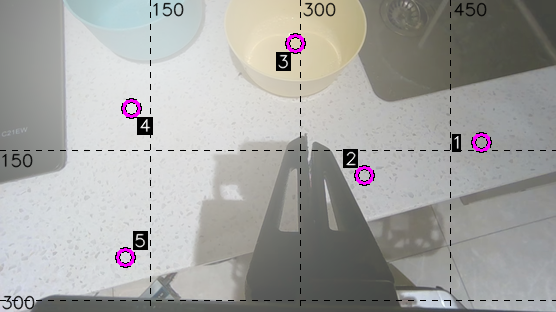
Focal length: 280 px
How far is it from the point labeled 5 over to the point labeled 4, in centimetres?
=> 14.4
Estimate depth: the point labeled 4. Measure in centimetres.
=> 28.4
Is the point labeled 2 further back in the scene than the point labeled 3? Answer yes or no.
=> No
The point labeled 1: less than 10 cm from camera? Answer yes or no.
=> No
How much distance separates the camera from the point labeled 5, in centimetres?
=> 23.4
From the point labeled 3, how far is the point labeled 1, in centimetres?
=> 20.7
